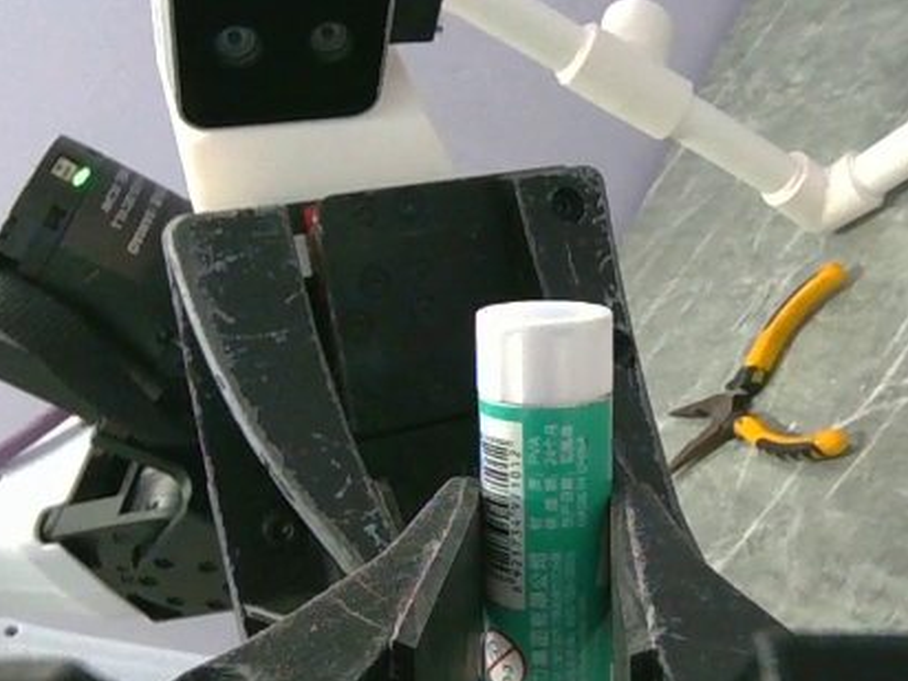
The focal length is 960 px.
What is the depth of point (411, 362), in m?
0.199
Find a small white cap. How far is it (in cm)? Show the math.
Pixel: (545, 340)
Edge pixels: (477, 354), (611, 354)
Apparent span = 611 − 477 = 134 px
Actual span ≈ 1.9 cm
Depth = focal length × actual span / apparent span = 960 × 1.9 / 134 = 13.6 cm
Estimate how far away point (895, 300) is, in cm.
48.9
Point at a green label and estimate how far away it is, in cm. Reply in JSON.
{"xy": [545, 468], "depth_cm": 13.2}
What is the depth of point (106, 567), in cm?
31.1
